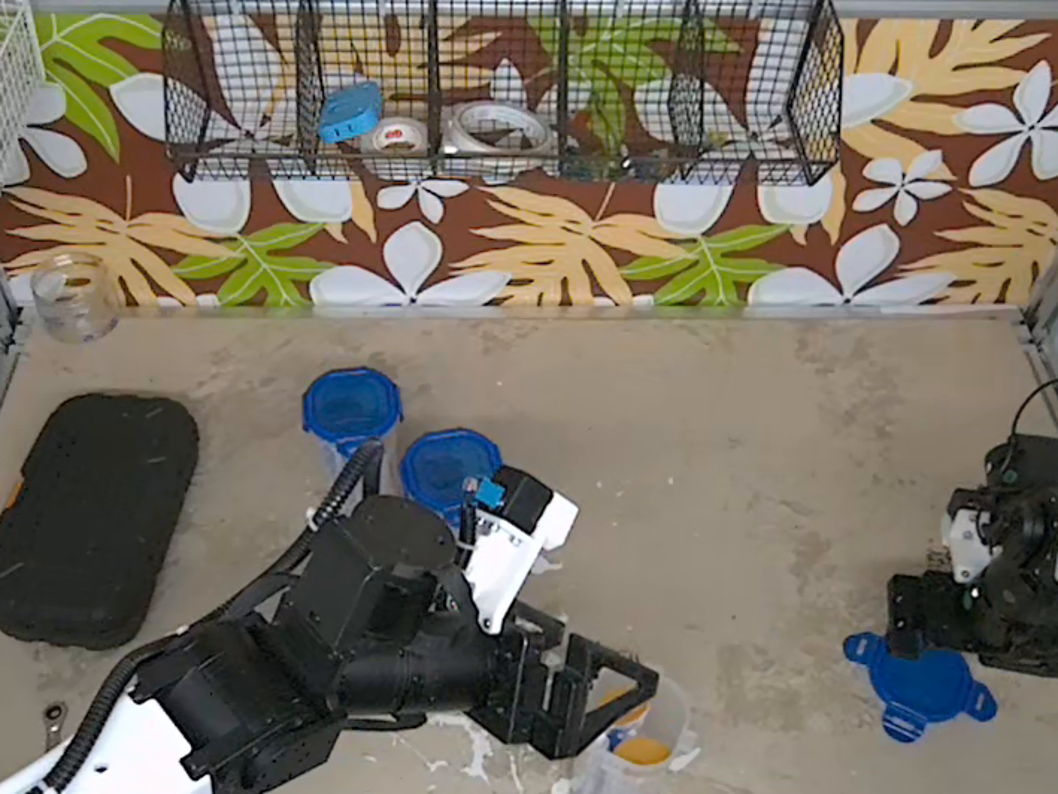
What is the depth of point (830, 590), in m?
1.014
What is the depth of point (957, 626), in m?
0.859
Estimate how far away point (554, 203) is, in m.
1.157
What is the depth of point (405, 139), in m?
0.987
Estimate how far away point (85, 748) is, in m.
0.483
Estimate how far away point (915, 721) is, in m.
0.926
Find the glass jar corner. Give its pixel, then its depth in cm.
(79, 299), 124.3 cm
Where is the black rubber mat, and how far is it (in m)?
(76, 548), 0.964 m
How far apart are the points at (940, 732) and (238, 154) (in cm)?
84.8
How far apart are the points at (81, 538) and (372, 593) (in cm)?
52.4
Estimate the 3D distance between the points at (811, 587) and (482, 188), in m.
0.516
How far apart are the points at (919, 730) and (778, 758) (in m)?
0.124
